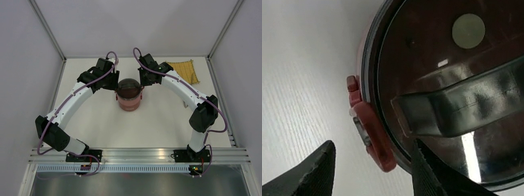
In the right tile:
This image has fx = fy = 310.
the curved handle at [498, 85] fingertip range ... 2.6 in
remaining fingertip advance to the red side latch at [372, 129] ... 0.6 in
